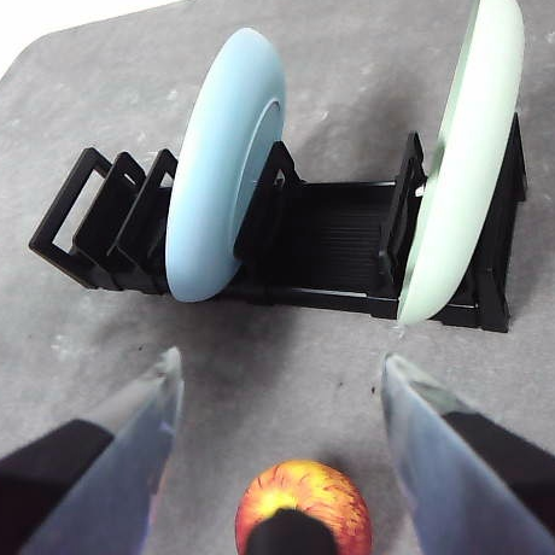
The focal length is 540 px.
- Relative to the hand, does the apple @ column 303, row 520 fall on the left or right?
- Right.
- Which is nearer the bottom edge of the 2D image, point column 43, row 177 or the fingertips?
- The fingertips.
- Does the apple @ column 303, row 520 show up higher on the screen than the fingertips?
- No.
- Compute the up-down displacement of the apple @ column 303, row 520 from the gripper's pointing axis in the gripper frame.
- Down by 140 millimetres.
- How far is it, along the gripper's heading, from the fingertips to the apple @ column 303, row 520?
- About 86 millimetres.
